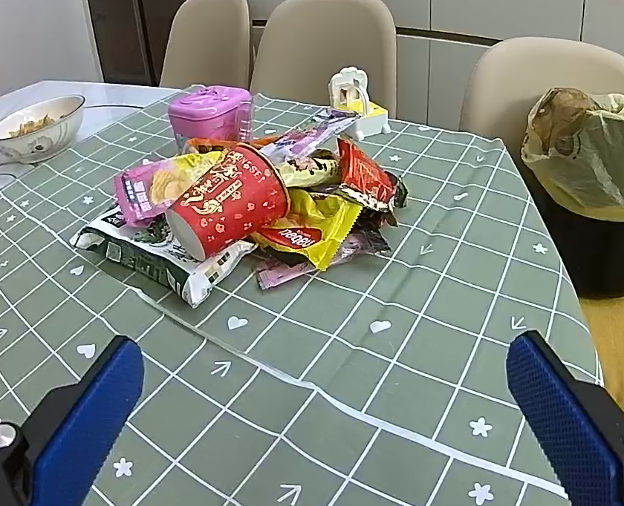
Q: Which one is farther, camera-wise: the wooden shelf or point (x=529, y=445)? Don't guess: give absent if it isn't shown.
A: absent
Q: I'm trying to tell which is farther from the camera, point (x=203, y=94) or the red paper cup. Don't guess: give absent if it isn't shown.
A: Point (x=203, y=94).
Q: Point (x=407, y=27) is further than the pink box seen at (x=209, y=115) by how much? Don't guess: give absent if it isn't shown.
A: About 70 centimetres.
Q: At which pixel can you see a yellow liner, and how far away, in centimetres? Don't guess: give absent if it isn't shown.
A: (x=611, y=189), 48 centimetres
